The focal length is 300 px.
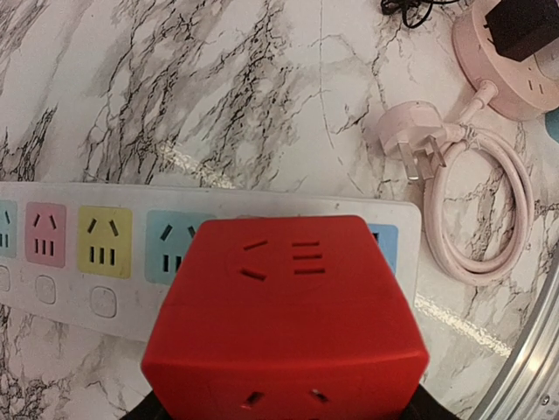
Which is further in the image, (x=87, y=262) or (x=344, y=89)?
(x=344, y=89)

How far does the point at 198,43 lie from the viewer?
161 millimetres

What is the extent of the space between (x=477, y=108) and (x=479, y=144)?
0.025 metres

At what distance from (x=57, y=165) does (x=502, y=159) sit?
0.972 ft

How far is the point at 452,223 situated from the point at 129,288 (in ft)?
0.609

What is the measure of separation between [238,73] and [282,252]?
0.127 meters

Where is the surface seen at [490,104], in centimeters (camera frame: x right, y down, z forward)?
(14.7, -8.0, 16.6)

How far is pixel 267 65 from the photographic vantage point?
0.532 feet

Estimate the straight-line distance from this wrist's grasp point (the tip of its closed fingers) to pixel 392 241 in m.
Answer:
0.075

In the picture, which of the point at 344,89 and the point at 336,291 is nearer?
the point at 336,291

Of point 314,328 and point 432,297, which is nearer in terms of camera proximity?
point 314,328

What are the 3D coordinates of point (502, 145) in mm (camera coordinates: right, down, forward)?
(150, -48, 161)

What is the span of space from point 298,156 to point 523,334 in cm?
21.8

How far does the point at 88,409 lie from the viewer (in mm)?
151

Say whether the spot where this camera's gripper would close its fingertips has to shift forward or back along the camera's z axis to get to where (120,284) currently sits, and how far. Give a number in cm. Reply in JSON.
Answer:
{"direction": "forward", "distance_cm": 3.1}

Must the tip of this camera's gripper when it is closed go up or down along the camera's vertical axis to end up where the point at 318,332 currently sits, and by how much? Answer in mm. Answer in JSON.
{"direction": "up", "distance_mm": 30}

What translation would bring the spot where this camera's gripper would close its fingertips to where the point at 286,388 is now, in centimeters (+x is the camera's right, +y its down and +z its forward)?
(-0.1, -2.0, -4.2)

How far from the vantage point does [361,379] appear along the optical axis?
0.050 m

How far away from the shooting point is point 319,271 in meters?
0.073

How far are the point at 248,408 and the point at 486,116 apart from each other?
0.718 feet

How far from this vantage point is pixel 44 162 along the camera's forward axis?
155mm

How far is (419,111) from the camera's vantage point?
0.129m

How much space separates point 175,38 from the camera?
6.32 inches

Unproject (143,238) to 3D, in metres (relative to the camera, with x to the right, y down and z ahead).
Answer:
(-0.065, 0.010, 0.125)

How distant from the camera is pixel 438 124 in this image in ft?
0.421

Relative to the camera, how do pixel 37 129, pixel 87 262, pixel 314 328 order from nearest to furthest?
pixel 314 328 < pixel 87 262 < pixel 37 129

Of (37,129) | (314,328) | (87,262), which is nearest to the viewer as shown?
(314,328)
